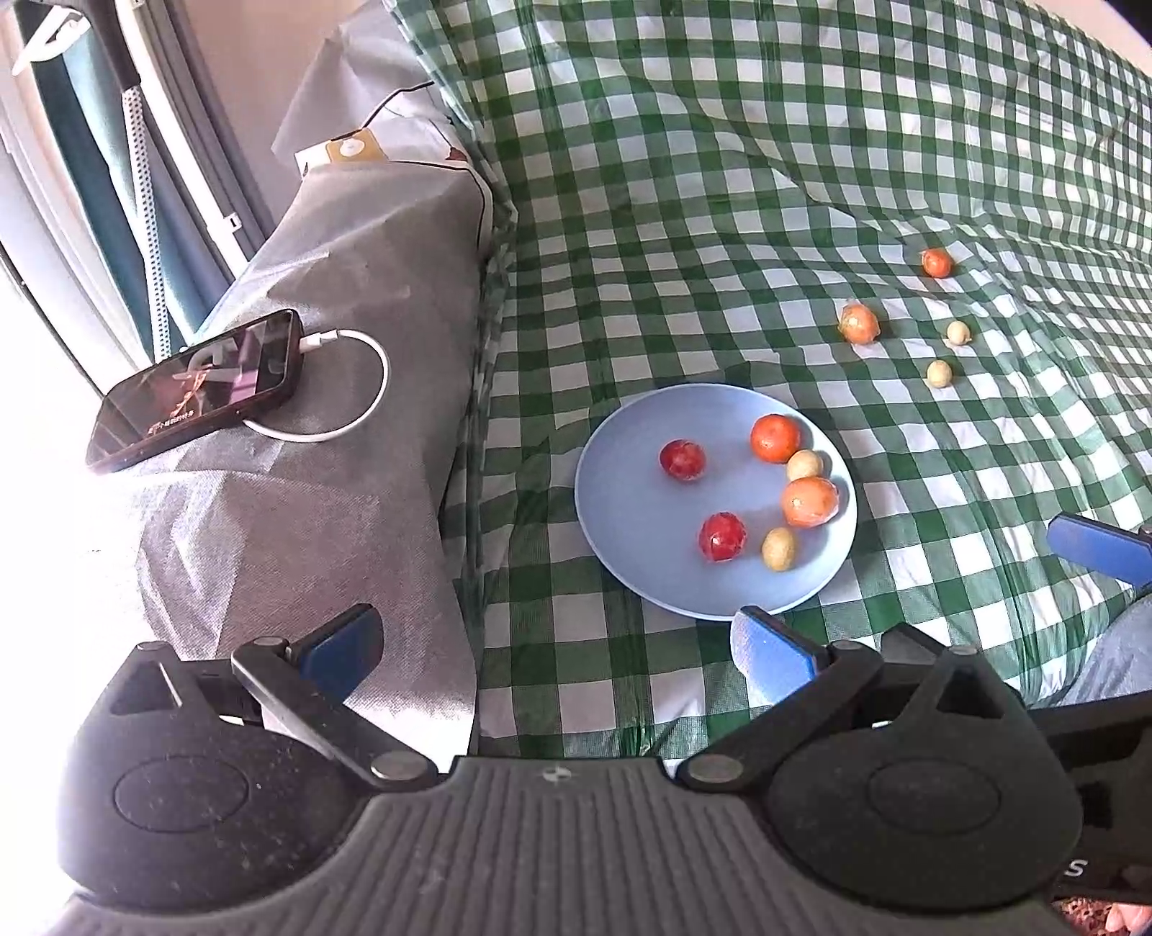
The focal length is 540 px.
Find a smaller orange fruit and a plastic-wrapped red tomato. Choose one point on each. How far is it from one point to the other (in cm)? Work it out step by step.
Smaller orange fruit: pixel (810, 502), depth: about 32.9 cm
Plastic-wrapped red tomato: pixel (721, 541), depth: about 32.4 cm
Offset in the image plane: about 6.9 cm
Depth offset = 32.9 - 32.4 = 0.5 cm
Total distance = sqrt(offset in the image plane^2 + depth offset^2) = sqrt(6.9^2 + 0.5^2) = 6.9 cm
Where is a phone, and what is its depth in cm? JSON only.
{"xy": [245, 371], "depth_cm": 25.2}
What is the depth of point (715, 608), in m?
0.31
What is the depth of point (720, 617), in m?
0.29
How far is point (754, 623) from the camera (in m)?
0.12
